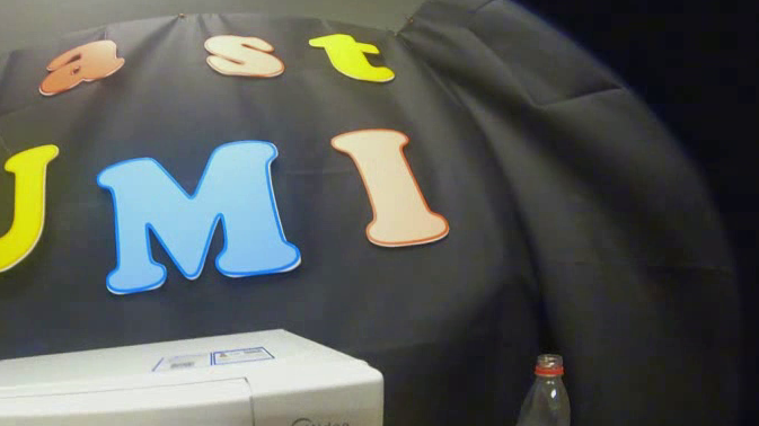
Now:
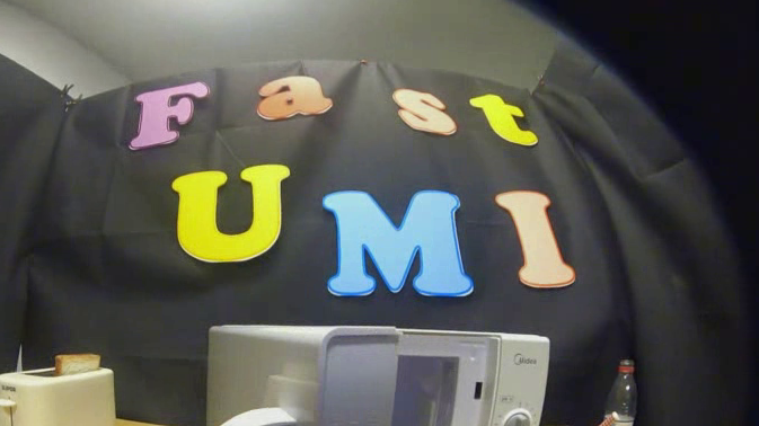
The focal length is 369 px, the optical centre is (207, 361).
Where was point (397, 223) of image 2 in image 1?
[191, 190]
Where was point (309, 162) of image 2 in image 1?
[85, 135]
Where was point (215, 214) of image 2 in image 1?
out of view
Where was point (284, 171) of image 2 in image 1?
[53, 151]
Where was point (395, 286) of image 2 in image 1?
[192, 272]
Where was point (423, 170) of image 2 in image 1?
[231, 121]
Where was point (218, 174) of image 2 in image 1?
out of view
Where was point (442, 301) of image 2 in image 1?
[259, 281]
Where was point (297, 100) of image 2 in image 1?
[84, 67]
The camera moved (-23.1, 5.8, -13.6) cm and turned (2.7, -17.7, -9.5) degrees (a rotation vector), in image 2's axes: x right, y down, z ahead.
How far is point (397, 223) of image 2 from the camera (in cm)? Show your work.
In image 1: (191, 190)
Lens distortion: too large to triangulate
Depth ≈ 71.9 cm
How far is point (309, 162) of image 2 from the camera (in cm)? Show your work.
In image 1: (85, 135)
Lens distortion: too large to triangulate
Depth ≈ 79.7 cm
